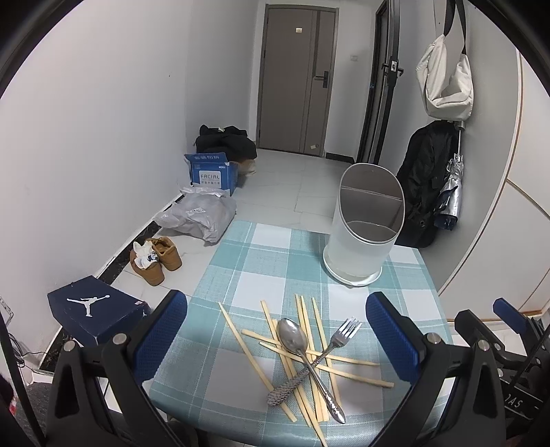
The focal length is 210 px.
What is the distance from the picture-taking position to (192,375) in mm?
200

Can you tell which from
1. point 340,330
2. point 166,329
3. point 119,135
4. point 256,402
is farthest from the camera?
point 119,135

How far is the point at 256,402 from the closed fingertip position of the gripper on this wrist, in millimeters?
166

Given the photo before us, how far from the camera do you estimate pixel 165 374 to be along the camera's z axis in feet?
0.630

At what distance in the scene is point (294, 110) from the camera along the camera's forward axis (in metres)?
2.161

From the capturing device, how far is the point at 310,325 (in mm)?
275

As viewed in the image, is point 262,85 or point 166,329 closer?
point 166,329

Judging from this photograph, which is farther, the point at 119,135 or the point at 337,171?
the point at 337,171

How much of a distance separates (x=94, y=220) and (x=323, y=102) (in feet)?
7.804

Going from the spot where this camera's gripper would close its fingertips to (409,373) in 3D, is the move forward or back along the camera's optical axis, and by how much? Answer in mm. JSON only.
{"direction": "back", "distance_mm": 76}

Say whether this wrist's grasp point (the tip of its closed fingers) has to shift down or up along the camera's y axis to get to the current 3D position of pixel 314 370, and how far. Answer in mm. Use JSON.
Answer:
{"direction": "down", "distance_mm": 130}

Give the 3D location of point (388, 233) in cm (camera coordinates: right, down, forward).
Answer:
(16.4, -0.2, 27.5)

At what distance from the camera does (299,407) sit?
0.182 m

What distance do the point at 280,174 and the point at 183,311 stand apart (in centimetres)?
181.5

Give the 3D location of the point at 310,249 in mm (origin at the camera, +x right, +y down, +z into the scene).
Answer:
(68, 29, 402)

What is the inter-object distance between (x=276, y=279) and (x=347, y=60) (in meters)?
2.508

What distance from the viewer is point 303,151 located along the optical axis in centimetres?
244.3

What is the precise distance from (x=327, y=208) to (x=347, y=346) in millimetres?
1228

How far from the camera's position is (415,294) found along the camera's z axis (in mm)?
318

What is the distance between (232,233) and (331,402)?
34.5 centimetres

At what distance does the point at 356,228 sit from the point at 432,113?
469 mm

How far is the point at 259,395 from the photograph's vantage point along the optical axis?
192 millimetres

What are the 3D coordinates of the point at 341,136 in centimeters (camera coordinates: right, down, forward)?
(77.9, -115.4, 222.2)

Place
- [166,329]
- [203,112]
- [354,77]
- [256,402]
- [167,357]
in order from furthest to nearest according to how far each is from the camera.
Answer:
[354,77], [203,112], [167,357], [256,402], [166,329]

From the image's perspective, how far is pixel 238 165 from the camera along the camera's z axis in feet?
4.367

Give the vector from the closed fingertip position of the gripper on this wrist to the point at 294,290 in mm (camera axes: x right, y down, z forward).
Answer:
(30, 52, 192)

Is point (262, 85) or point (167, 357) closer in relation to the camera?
point (167, 357)
